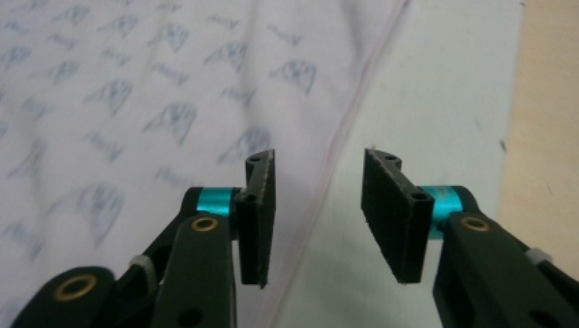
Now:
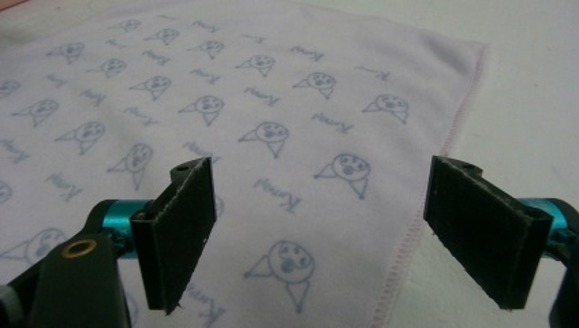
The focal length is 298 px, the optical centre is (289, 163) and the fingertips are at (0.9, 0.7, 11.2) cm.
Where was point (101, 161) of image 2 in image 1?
[2, 165]
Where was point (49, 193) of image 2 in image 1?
out of view
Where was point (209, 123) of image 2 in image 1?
[115, 111]
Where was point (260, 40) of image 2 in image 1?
[175, 9]
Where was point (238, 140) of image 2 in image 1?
[143, 126]
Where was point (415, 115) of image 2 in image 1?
[323, 80]
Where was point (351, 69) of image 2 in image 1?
[264, 35]
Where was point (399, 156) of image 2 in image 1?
[304, 126]
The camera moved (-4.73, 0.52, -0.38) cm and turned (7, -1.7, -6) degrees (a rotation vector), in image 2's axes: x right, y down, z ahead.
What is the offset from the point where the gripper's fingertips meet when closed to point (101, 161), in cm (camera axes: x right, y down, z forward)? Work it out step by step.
Match in image 1: (2, 165)
Lens distortion: small
Corrected for the turn = (2, 165) rotated by (-7, 1.7, 6) degrees = (17, 172)
Parallax in x = 17 - 101 = -84 px
Pixels from centre = 17 - 289 = -272 px
Depth = (focal length · move right - pixels from centre · move ahead) / parallax = (298 · (-4.73) - (-272) · (-0.38)) / (-84) = (-1409.54 - 103.36) / (-84) = -1512.9 / (-84) = 18.0 cm
Right of the camera = (x - centre x) · depth / focal length = (101 - 289) · 18.0 / 298 = -11.4 cm
Down from the camera = (y - centre y) · depth / focal length = (161 - 163) · 18.0 / 298 = -0.1 cm
Offset = (right, down, depth) - fingertips = (-11.4, -0.1, 18.0) - (0.9, 0.7, 11.2) = (-12.3, -0.8, 6.8) cm
Between the fingers? no
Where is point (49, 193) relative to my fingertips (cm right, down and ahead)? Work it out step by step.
Match in image 1: out of view, so can't triangulate
Estimated depth ≈ 16.5 cm
Right of the camera = (x - centre x) · depth / focal length = (49 - 289) · 16.5 / 298 = -13.3 cm
Down from the camera = (y - centre y) · depth / focal length = (193 - 163) · 16.5 / 298 = 1.7 cm
Offset = (right, down, depth) - fingertips = (-13.3, 1.7, 16.5) - (0.9, 0.7, 11.2) = (-14.2, 1.0, 5.3) cm
Between the fingers? no
